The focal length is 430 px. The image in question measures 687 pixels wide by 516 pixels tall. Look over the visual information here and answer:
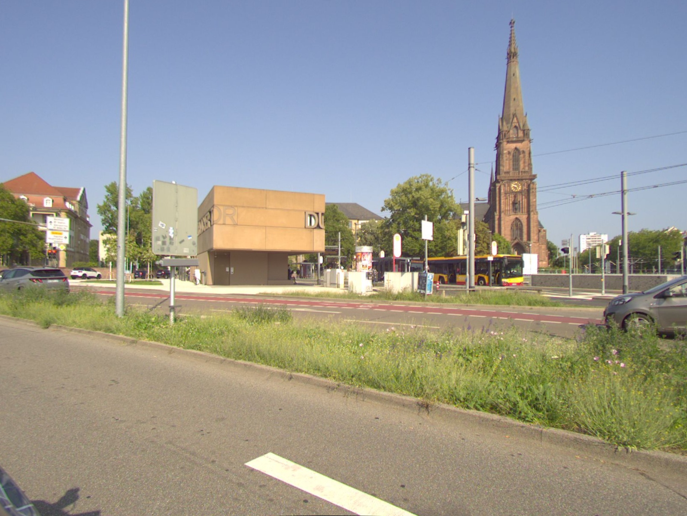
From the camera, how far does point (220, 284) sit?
117ft

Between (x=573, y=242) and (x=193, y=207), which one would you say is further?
(x=573, y=242)

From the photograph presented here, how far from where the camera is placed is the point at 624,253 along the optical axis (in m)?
25.4

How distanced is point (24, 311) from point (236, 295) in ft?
51.4

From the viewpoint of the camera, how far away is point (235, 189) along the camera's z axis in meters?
32.7

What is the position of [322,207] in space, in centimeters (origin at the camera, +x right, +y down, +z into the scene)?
(-178, -408, 3573)

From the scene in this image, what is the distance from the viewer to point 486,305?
56.2ft

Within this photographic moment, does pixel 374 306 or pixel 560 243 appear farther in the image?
pixel 560 243

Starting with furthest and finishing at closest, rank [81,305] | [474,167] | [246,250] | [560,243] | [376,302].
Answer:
[246,250] → [560,243] → [474,167] → [376,302] → [81,305]

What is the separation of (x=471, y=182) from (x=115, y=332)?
16.9m

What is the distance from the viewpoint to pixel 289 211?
34513mm

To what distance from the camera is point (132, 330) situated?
835 cm

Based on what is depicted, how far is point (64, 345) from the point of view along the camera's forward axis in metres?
8.14

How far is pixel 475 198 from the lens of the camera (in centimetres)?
2081

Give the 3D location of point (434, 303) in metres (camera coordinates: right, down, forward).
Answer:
(3.67, 1.79, 17.49)

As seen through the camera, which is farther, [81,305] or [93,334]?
[81,305]

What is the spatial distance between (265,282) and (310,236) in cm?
584

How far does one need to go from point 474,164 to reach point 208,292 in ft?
64.4

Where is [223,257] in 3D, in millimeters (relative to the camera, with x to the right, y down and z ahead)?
(-10209, -67, 35830)

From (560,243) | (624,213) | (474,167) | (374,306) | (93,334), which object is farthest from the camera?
(560,243)

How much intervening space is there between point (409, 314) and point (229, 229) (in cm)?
2156

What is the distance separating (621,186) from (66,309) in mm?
28100

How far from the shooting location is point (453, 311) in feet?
50.4
